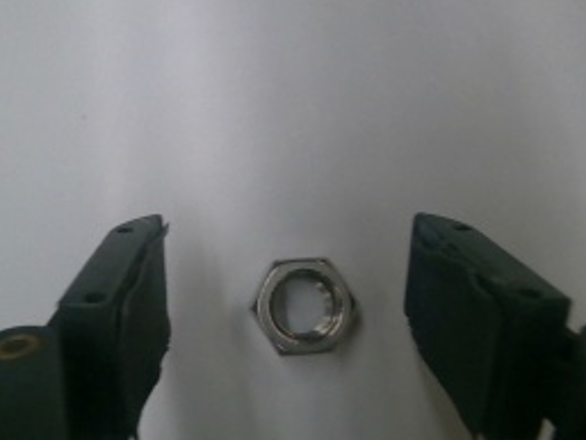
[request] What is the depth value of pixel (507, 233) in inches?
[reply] 5.0 inches
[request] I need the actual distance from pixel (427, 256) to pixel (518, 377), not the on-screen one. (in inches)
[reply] 1.0 inches
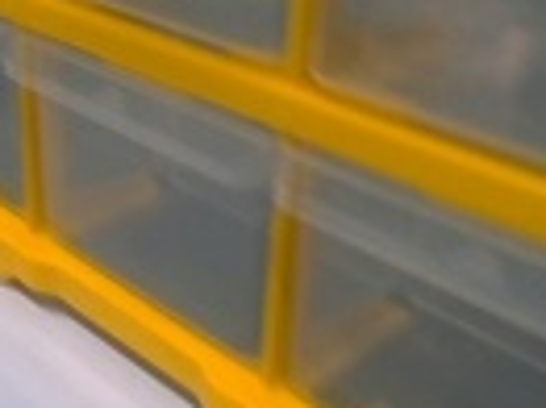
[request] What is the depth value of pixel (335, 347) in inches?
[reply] 10.0 inches
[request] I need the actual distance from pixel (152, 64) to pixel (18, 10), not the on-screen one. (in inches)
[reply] 2.7 inches
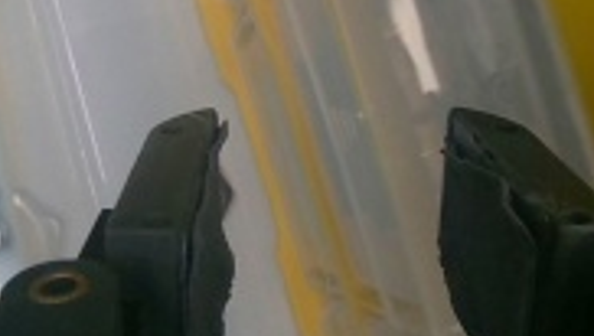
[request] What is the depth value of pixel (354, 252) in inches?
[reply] 10.1 inches
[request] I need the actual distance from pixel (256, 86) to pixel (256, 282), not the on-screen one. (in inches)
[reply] 4.1 inches
